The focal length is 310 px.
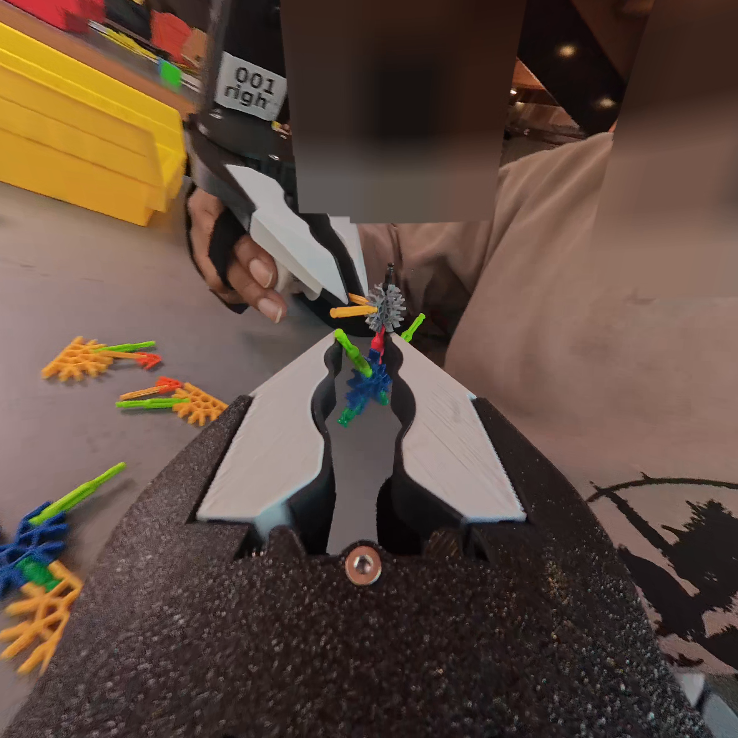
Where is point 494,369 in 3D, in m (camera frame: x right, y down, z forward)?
(0.121, 0.000, 0.297)

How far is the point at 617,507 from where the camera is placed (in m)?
0.205

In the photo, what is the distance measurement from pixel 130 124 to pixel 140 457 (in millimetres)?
321

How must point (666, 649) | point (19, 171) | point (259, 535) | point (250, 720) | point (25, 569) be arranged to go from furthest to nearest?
1. point (19, 171)
2. point (666, 649)
3. point (25, 569)
4. point (259, 535)
5. point (250, 720)

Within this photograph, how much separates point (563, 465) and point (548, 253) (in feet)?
0.613

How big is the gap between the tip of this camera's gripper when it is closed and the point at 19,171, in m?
0.409

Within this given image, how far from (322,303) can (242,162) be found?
210 mm

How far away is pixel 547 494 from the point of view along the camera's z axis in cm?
6.8

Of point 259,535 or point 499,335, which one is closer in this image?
point 259,535

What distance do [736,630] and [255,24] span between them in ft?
1.305

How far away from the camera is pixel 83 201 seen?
329 millimetres

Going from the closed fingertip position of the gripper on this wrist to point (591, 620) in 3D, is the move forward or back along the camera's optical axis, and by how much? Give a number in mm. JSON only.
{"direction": "back", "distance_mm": 104}

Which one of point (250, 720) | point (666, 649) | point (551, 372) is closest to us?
point (250, 720)

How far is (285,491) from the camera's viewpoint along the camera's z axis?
0.222ft

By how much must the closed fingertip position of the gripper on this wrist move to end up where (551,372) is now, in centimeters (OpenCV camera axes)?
(15.2, 1.7, 10.5)

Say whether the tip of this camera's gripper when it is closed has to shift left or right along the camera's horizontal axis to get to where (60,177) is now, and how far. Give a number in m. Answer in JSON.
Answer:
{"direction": "left", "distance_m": 0.309}

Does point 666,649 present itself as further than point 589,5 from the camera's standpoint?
No

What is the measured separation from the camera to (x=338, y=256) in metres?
0.166

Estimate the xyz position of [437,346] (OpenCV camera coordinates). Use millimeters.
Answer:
(102, -34, 458)

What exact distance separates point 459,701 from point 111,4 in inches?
70.13

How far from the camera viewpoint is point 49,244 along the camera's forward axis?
268mm

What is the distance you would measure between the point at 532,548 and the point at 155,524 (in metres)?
0.073

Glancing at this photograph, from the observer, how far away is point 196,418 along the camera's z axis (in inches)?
7.95

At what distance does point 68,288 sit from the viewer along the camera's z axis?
240 millimetres

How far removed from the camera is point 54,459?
0.504 feet

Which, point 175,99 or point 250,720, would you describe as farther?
point 175,99

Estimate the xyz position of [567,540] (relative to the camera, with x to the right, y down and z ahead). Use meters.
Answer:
(0.038, 0.033, 0.060)
